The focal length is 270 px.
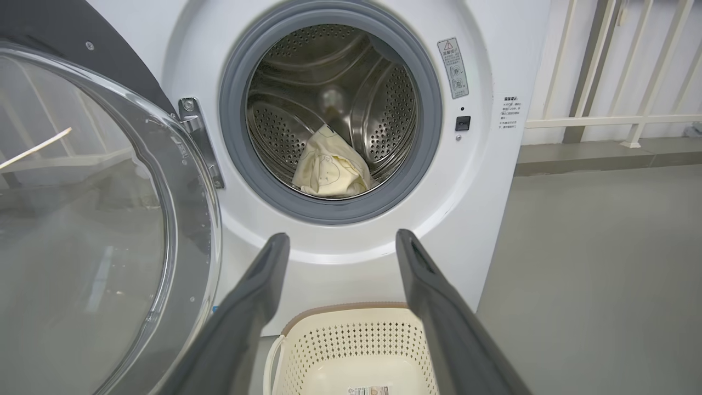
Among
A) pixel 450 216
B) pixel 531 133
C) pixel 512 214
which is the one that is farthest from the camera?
pixel 531 133

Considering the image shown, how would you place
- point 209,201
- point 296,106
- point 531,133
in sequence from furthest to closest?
point 531,133 > point 296,106 > point 209,201

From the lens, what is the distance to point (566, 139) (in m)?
1.418

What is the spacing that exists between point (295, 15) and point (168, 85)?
181 millimetres

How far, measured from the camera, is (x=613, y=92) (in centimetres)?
123.5

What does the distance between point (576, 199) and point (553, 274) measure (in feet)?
1.747

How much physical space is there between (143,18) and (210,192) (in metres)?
0.220

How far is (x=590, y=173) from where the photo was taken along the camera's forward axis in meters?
1.259

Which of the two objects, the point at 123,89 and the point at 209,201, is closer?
the point at 123,89

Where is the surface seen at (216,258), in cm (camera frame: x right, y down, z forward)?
(-13.5, 6.6, 26.7)

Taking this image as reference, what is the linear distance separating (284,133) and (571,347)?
78.9cm

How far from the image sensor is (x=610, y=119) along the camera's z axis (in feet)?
4.157

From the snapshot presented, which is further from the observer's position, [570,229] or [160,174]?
[570,229]

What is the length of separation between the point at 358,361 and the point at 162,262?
41.1 cm

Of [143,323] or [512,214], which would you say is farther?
[512,214]

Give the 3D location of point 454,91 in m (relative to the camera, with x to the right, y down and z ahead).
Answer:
(0.146, -0.142, 0.368)

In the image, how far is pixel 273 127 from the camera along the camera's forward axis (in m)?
0.674

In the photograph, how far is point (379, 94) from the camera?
655 mm

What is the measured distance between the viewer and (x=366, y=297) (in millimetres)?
524

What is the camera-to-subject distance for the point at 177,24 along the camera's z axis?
11.40 inches

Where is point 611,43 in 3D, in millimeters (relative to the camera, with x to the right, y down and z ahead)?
(1203, -694, 1142)

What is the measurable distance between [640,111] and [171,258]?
6.462 ft

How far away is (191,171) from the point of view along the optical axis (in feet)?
0.812
